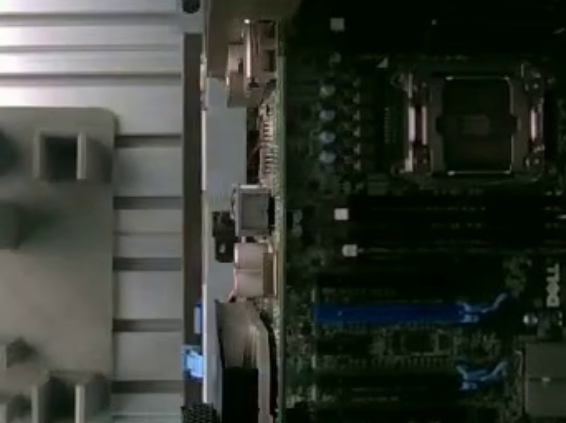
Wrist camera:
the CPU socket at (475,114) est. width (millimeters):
85
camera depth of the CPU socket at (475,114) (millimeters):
400
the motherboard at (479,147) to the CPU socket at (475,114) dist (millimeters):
21
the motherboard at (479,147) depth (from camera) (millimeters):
400
